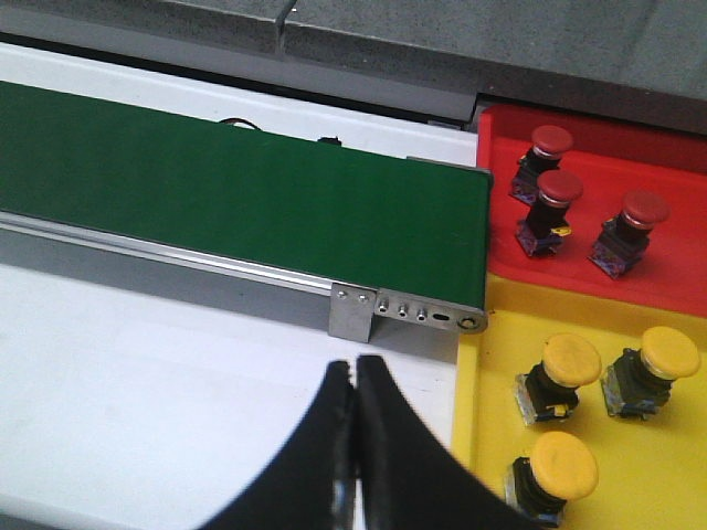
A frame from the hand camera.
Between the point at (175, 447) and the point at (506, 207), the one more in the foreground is the point at (175, 447).
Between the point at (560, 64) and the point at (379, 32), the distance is 189 millimeters.
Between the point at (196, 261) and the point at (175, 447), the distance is 130 millimeters.
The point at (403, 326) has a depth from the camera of 453 millimeters.
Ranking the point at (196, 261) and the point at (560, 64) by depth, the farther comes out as the point at (560, 64).
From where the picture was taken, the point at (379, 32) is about 576 millimeters away.
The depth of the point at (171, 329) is 435 millimeters.
